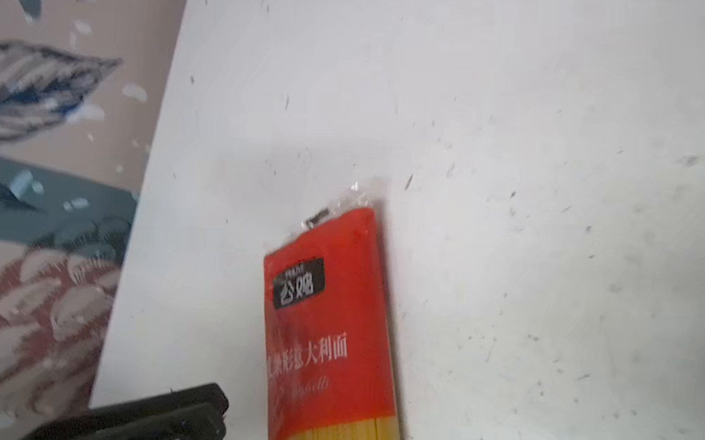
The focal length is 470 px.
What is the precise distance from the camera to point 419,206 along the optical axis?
0.25 m

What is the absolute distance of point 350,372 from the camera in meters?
0.23

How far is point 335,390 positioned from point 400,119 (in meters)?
0.14

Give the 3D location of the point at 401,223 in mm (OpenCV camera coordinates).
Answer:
(28, 2, 255)

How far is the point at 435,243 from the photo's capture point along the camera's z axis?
0.764ft

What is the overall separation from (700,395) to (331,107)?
0.874ft

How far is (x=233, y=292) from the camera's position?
379 mm

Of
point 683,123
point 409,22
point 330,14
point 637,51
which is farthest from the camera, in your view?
point 330,14

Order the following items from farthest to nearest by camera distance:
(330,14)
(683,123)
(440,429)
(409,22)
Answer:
(330,14), (409,22), (440,429), (683,123)

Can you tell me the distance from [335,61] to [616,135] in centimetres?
21.4

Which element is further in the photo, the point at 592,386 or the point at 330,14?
the point at 330,14

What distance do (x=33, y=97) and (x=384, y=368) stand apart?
54.9cm

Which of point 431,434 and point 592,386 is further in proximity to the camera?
point 431,434

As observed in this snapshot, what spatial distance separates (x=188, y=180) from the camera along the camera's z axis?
0.50 meters

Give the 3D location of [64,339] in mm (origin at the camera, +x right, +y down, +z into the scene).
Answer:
(-340, 139, 618)

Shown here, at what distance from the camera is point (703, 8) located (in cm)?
16.2

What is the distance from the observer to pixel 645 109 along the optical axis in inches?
6.66

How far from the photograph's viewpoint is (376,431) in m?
0.21

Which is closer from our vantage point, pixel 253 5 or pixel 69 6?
pixel 253 5

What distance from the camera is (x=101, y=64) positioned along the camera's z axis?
633mm

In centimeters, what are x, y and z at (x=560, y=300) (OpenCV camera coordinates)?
(8.3, 3.0, 17.5)

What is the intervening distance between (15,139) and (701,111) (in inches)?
25.49

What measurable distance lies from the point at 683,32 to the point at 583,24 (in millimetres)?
42
